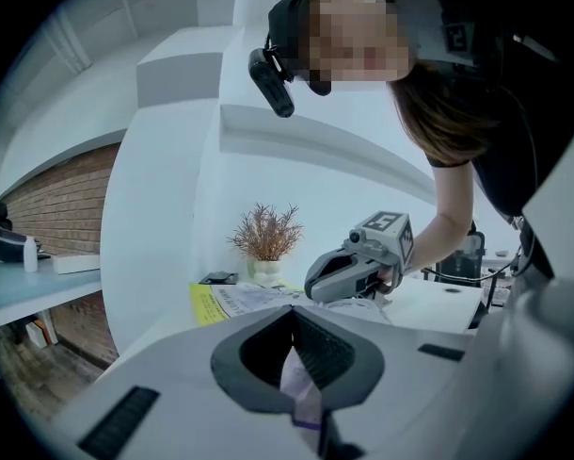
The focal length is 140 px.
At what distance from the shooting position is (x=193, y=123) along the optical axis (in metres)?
0.41

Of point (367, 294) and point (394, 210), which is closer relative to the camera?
point (367, 294)

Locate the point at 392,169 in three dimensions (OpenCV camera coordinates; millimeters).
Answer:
(808, -472, 888)

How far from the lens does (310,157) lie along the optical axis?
0.72 metres

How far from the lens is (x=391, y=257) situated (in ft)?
0.55

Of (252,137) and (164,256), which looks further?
(252,137)

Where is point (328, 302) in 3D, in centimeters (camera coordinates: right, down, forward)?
(5.2, 9.0, 16.0)

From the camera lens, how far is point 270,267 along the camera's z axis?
1.467ft

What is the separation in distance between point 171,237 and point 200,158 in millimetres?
271

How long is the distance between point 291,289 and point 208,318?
0.730ft

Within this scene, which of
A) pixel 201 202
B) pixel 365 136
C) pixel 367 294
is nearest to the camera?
pixel 367 294

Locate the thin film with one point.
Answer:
(301, 397)

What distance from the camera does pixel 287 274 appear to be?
0.65 metres

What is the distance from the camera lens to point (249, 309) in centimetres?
23.8

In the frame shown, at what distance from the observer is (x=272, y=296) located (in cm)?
30.9

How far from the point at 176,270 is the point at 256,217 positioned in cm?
30.4

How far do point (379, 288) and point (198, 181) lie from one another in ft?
1.79

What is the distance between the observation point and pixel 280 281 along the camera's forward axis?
0.43 metres
